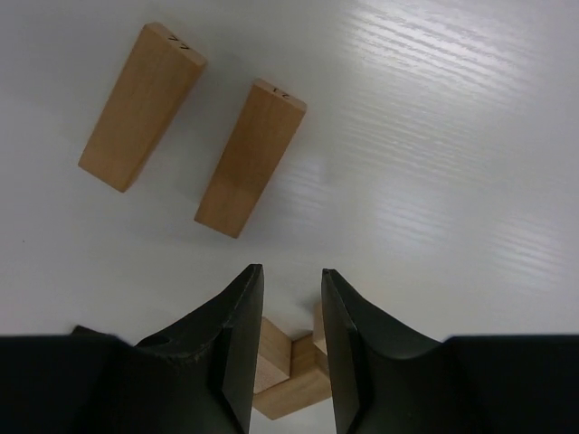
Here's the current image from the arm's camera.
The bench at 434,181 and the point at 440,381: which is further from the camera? bench at 434,181
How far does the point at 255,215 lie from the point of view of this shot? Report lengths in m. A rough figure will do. 0.19
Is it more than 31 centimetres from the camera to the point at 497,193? Nope
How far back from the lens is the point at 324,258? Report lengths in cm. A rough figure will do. 20
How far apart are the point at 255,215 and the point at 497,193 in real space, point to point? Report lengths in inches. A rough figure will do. 5
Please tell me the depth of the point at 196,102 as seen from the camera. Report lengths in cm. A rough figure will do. 16
